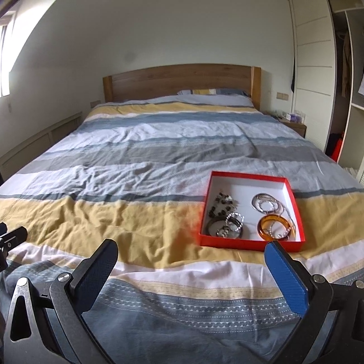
delta depth the wooden headboard @ (179, 82) vs the red tray @ (252, 243)? Round it.
Answer: 145 centimetres, approximately.
What's the distance to the bed @ (137, 174) from the camera position? Round it.
Answer: Around 53 centimetres.
From the camera, how far is point (195, 113)? Round it.
Answer: 127 centimetres.
Which one's nearer, point (52, 120) or point (69, 253)?
Answer: Point (69, 253).
